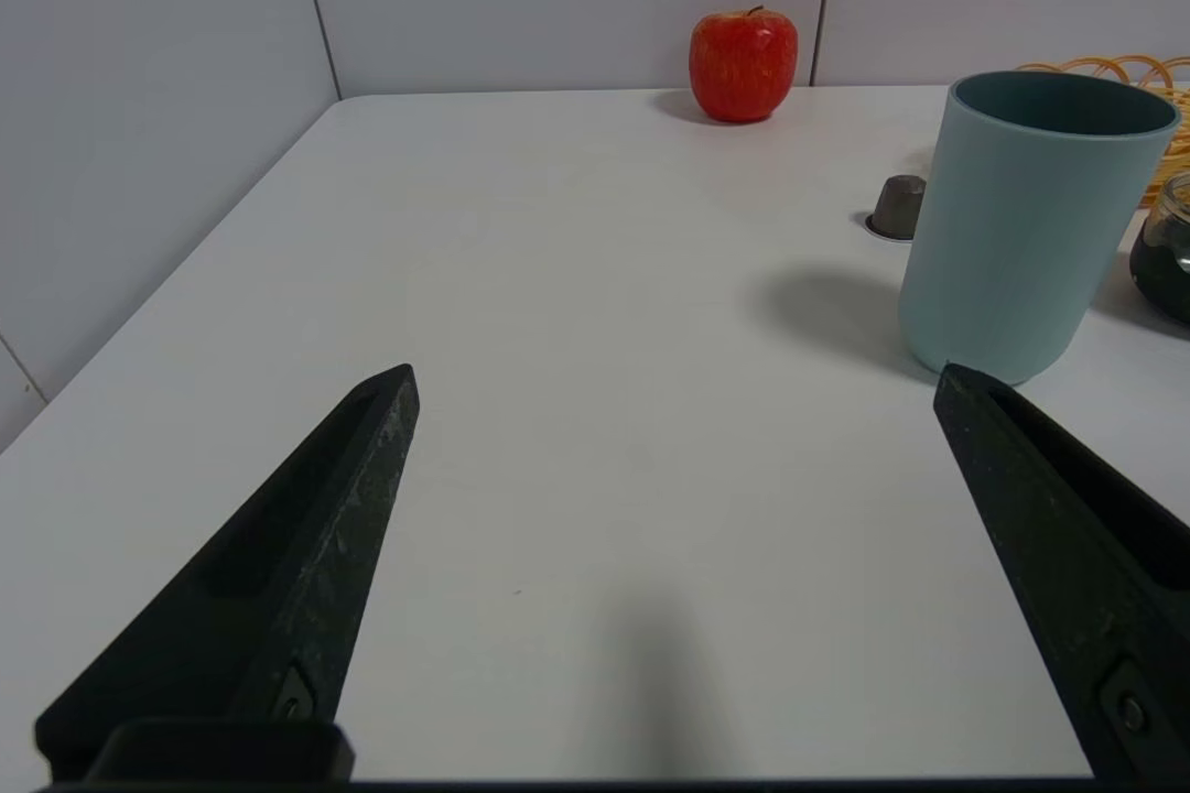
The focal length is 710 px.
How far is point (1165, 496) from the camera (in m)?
0.24
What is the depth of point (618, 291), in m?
0.35
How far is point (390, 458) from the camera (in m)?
0.11
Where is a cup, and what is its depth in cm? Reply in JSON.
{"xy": [1032, 227], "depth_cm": 23.2}
